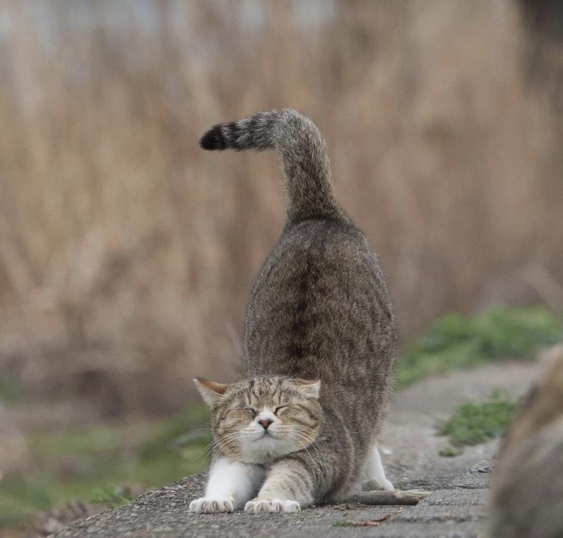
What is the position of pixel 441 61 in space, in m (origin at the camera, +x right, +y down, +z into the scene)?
(1.46, -1.89, 19.59)

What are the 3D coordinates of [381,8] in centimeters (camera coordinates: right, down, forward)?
(85, -221, 1825)

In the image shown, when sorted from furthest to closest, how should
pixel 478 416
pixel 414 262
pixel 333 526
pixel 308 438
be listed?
pixel 414 262
pixel 478 416
pixel 308 438
pixel 333 526

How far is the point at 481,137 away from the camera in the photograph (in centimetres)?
2003

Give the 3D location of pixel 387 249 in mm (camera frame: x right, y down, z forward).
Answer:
(902, -162, 18266)

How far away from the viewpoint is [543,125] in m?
22.4

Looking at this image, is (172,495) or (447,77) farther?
(447,77)

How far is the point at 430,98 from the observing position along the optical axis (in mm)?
19359

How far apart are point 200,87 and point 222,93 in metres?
0.22

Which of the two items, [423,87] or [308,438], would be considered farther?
[423,87]

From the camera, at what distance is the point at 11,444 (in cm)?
1295

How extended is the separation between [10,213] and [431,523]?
9.62 metres

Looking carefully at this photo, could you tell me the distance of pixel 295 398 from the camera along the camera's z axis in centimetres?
749

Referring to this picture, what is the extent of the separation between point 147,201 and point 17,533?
6.26 meters

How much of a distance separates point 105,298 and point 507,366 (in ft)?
9.80

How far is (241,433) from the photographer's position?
24.5ft

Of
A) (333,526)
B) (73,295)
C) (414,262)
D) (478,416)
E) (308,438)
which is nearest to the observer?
(333,526)

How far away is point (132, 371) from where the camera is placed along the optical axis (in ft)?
51.1

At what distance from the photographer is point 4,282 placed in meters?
15.4

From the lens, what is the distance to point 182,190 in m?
15.5

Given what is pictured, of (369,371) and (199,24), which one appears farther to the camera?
(199,24)

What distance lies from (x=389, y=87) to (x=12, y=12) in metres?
4.32

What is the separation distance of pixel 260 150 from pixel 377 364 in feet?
4.24
